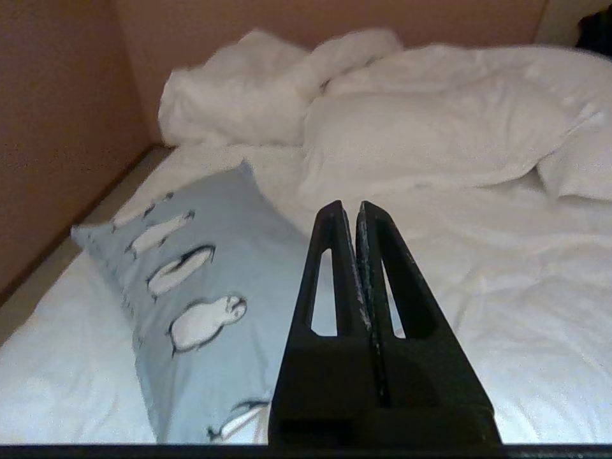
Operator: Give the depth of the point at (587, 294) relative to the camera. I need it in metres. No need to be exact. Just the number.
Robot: 0.73
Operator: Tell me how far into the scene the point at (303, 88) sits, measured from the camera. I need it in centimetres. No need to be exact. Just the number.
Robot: 127
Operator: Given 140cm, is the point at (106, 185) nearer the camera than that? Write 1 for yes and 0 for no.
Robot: 0
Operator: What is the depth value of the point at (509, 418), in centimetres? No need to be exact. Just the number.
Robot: 55
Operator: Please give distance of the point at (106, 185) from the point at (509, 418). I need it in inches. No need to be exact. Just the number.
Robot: 90
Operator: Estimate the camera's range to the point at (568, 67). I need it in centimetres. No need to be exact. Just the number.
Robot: 118
